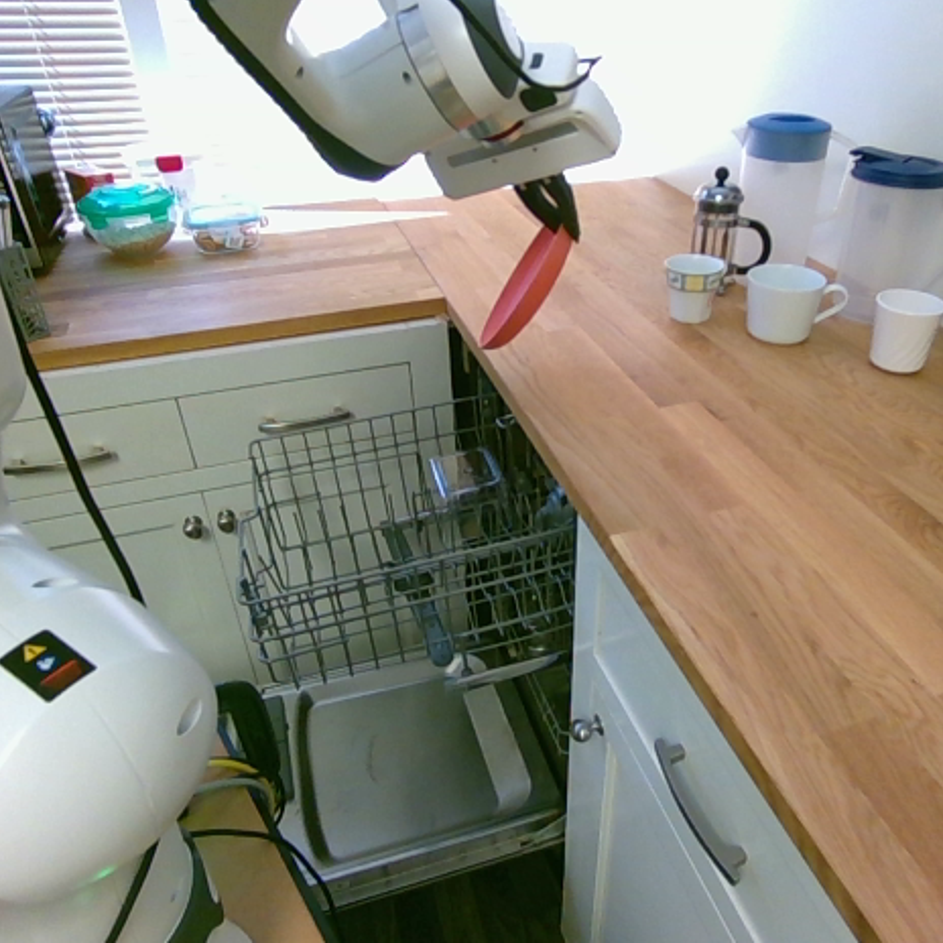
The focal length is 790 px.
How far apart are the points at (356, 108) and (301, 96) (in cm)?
5.4
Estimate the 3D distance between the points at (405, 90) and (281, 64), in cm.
10.2
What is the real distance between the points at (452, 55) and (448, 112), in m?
0.041
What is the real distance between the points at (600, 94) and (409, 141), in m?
0.205
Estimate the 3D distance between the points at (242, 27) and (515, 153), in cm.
33.5
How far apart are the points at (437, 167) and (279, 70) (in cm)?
29.2
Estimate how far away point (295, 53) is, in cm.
52.0
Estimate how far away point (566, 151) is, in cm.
74.8
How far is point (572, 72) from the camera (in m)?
0.687
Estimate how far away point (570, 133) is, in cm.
73.0
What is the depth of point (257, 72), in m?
0.512
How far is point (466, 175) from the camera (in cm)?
79.9
